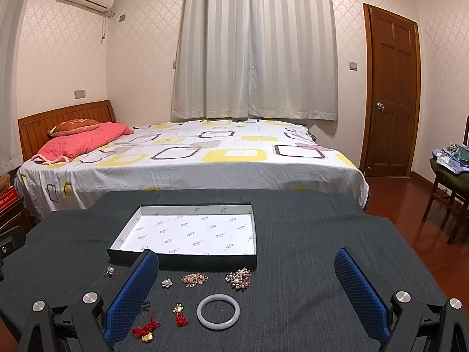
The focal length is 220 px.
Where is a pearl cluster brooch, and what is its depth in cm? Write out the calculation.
Position in the image: (239, 278)
Edges: (229, 284), (250, 276)
Apparent size = sqrt((250 - 229)^2 + (284 - 276)^2) = 22 px
Physical size ≈ 4.0 cm
Depth = focal length * physical size / apparent size = 220 * 4.0 / 22 = 40.0 cm
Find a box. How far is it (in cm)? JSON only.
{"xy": [187, 258], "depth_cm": 39.6}
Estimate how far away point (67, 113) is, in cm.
137.2
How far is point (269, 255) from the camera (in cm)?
44.3
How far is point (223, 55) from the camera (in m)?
1.773
